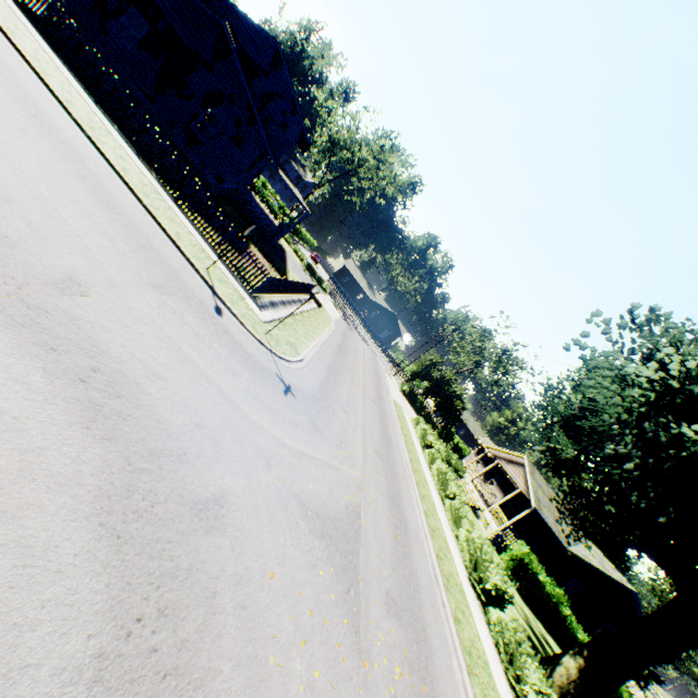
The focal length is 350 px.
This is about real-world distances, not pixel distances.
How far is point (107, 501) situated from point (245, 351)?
22.1 feet

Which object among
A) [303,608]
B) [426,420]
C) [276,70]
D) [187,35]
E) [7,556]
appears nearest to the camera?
[7,556]

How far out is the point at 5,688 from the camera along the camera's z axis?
2.63 meters

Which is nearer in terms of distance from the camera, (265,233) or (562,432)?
(562,432)

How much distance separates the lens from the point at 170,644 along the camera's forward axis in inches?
149

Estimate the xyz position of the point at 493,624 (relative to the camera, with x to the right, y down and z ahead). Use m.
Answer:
(5.52, 10.51, 13.32)

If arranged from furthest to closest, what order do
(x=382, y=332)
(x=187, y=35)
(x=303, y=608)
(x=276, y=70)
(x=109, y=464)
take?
(x=382, y=332), (x=276, y=70), (x=187, y=35), (x=303, y=608), (x=109, y=464)

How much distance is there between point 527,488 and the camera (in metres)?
29.2

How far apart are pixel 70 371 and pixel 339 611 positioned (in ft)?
20.2

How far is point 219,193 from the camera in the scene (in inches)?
993

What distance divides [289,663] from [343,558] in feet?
9.98

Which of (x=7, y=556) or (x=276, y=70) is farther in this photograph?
(x=276, y=70)

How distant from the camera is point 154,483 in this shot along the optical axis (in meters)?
4.90

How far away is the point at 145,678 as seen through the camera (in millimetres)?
3393

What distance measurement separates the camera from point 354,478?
459 inches

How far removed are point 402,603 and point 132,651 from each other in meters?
7.35

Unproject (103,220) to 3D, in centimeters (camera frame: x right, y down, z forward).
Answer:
(-597, -311, 848)

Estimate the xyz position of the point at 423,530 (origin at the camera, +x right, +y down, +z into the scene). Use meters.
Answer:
(3.12, 7.59, 14.59)

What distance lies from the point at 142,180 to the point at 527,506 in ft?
129

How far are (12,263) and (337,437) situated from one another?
9.94m

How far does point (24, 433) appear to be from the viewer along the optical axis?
12.8ft

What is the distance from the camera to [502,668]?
11656mm

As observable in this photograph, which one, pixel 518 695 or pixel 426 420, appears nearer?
pixel 518 695
